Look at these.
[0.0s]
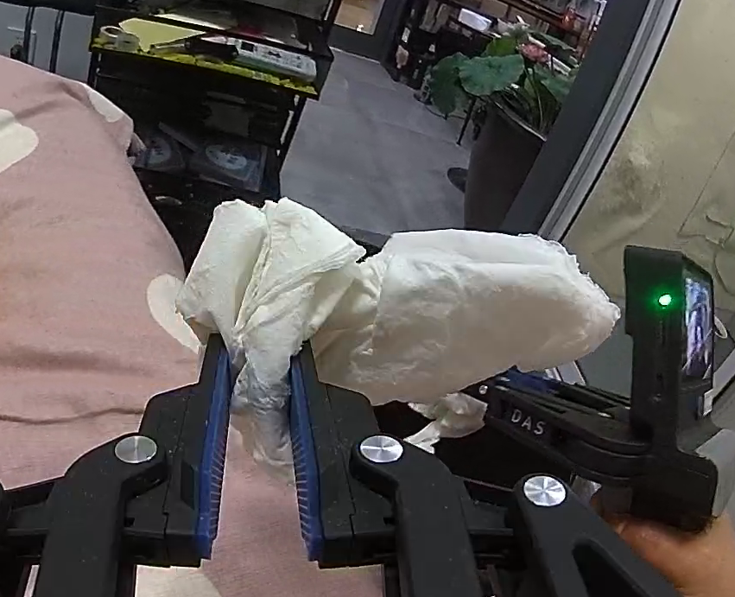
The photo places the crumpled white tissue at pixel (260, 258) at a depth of 120 mm.
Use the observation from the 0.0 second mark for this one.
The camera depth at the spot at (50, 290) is 221 mm.
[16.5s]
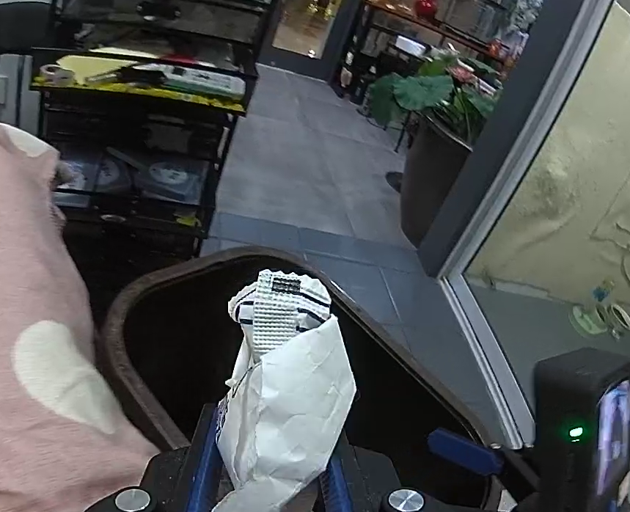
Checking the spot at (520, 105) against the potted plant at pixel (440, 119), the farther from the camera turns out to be the potted plant at pixel (440, 119).
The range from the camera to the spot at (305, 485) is 83 mm.
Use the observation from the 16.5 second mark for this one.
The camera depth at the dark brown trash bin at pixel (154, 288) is 320 mm.
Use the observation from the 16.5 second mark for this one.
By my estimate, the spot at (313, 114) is 3279 mm from the camera.
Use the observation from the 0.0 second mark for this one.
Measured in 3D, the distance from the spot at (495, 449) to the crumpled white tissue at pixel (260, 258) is 201 mm.
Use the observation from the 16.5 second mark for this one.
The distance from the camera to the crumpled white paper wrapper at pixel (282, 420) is 86 mm.
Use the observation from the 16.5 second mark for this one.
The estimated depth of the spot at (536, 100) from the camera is 1295 mm.
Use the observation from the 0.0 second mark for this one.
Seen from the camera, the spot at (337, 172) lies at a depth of 2344 mm.
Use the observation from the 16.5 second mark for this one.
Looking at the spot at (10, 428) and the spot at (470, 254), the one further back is the spot at (470, 254).
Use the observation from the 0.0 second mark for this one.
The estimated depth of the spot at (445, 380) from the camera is 134 mm.
